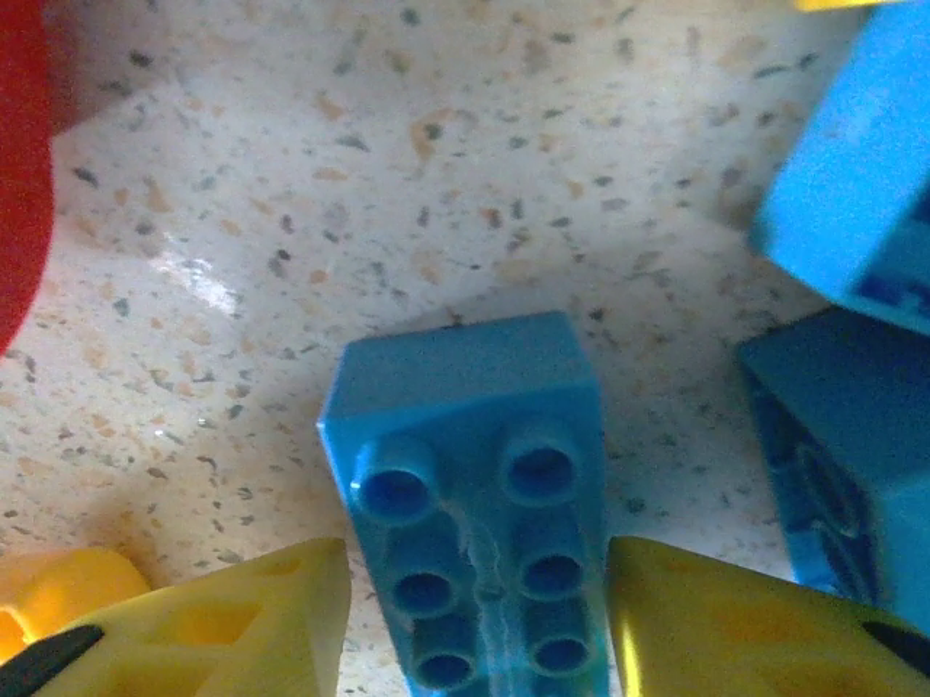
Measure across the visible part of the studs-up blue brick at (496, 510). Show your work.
Actual size ≈ 3.1 cm
Edges: (353, 522), (602, 502)
Apparent size = √((602 − 353)² + (522 − 502)²) = 250 px
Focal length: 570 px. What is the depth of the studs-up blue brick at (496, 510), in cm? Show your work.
Distance = focal length × actual size / apparent size = 570 × 3.1 / 250 = 7.1 cm
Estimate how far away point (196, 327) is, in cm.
7.8
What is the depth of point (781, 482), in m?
0.091
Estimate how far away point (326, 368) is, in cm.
8.2
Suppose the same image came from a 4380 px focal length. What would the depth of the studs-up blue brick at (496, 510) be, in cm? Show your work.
Distance = focal length × actual size / apparent size = 4380 × 3.1 / 250 = 54.3 cm
